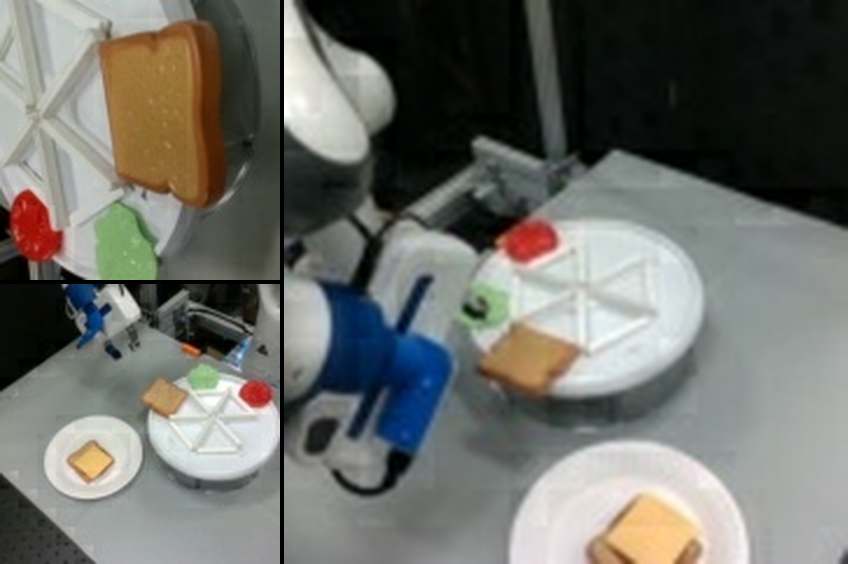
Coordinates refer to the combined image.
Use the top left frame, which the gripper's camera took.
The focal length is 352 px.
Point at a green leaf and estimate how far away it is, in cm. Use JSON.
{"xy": [125, 246], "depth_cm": 23.9}
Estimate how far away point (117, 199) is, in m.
0.239
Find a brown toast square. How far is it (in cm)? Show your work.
Pixel: (164, 111)
Edges: (157, 31), (177, 194)
Span in the image = sqrt((177 - 157)^2 + (194 - 31)^2) = 164 px
Real span ≈ 7.6 cm
Distance = focal length * real span / span in the image = 352 * 7.6 / 164 = 16.3 cm
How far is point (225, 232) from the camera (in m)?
0.300
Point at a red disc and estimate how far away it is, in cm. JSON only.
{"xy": [31, 225], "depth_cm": 32.4}
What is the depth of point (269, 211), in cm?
26.5
